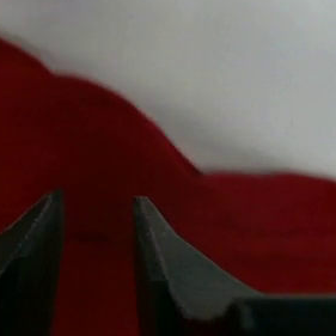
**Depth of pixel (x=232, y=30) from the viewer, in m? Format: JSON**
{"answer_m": 0.226}

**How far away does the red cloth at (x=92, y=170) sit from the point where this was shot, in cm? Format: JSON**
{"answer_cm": 20.4}

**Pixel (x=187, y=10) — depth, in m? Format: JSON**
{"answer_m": 0.215}

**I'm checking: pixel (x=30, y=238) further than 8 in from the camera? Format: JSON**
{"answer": false}

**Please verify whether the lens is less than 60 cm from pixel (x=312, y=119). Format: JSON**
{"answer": true}

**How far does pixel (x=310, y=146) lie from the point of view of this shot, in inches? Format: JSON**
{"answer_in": 10.1}

